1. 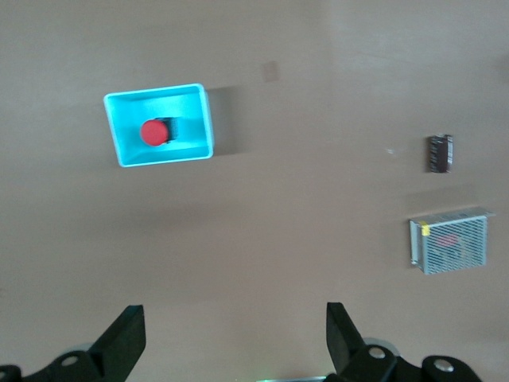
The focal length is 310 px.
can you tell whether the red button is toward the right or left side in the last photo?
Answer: Left.
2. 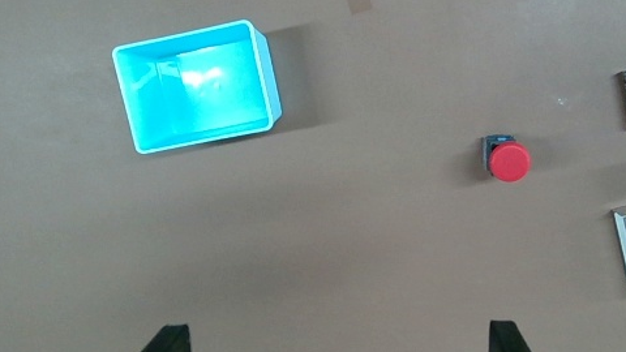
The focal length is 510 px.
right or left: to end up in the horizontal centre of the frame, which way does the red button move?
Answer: Left.
